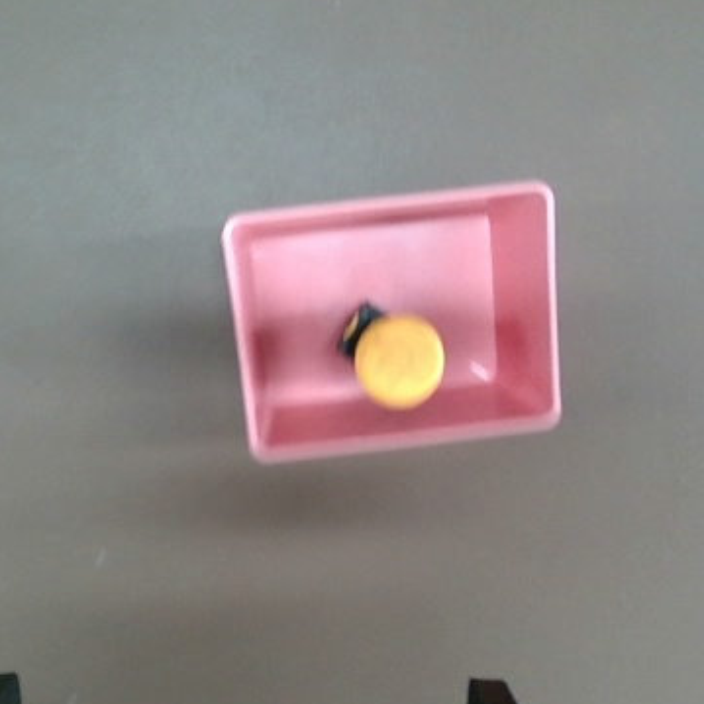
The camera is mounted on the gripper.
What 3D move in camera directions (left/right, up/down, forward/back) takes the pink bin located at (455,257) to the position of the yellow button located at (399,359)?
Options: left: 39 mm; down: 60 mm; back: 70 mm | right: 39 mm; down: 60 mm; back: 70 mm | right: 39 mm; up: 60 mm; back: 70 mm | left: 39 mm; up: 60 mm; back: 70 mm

left: 39 mm; down: 60 mm; back: 70 mm

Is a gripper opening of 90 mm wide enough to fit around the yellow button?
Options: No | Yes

Yes

